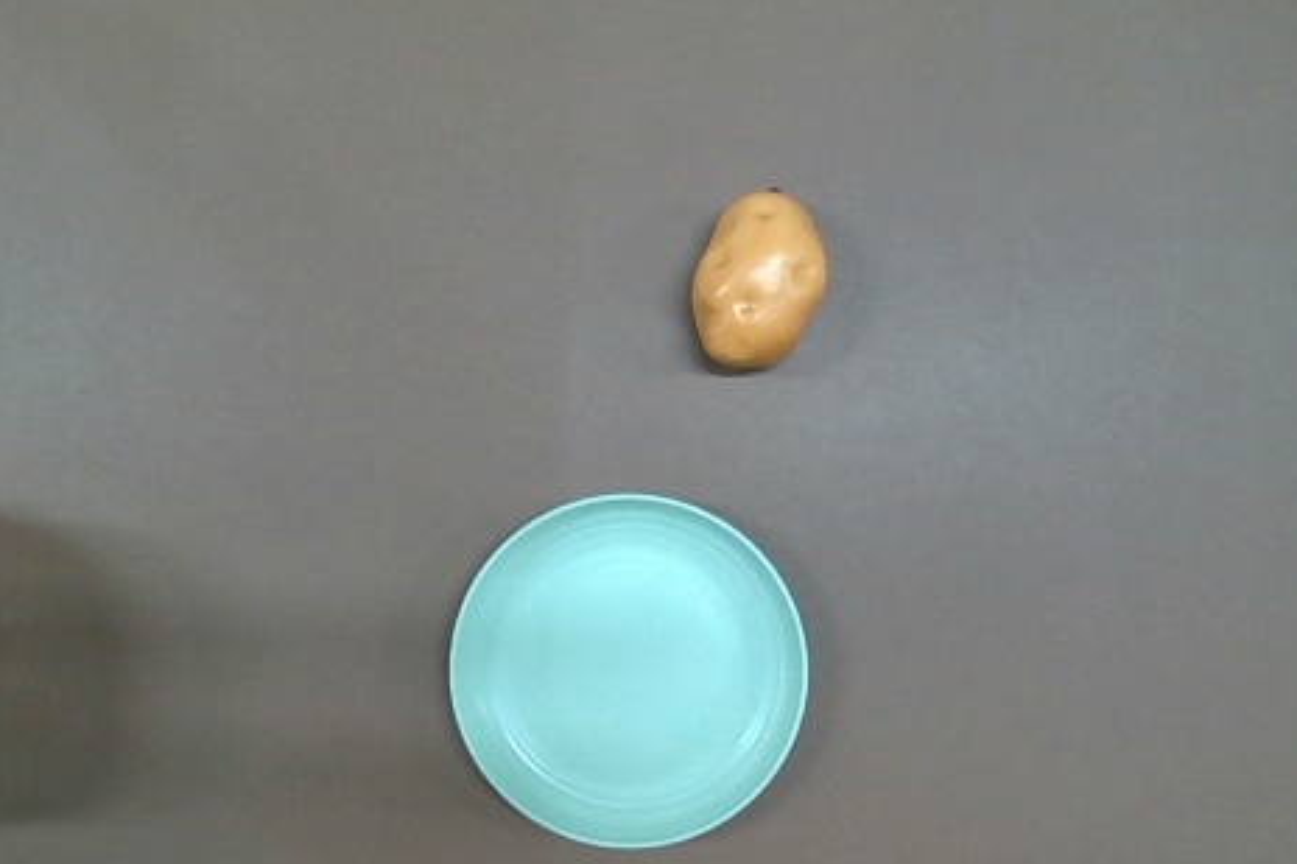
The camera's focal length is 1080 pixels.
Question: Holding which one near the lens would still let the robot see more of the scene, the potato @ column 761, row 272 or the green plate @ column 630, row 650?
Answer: The potato

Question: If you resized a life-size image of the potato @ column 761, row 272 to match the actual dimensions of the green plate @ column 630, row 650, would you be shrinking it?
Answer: No

